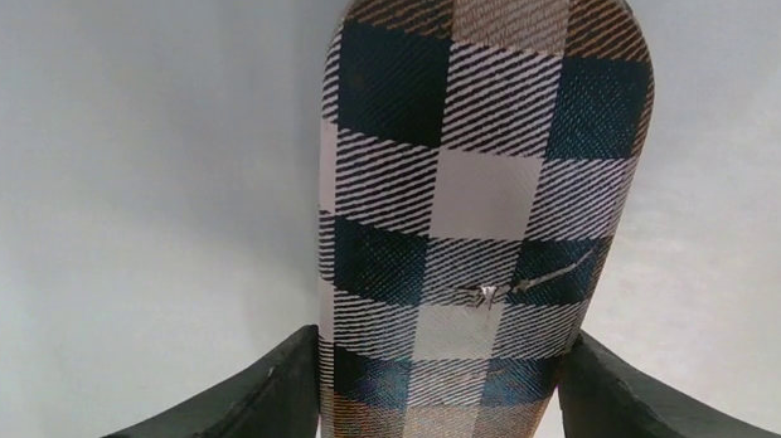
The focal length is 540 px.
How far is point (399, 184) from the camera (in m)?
0.10
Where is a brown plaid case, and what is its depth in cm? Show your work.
Position in the image: (466, 219)
Opposite edges: (319, 233), (611, 240)
Apparent span = √((611 − 319)² + (240 − 233)²) = 292 px
True span ≈ 5.8 cm
Depth = focal length × true span ÷ apparent span = 540 × 5.8 ÷ 292 = 10.7 cm
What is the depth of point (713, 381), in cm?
18.6
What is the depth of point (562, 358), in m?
0.13
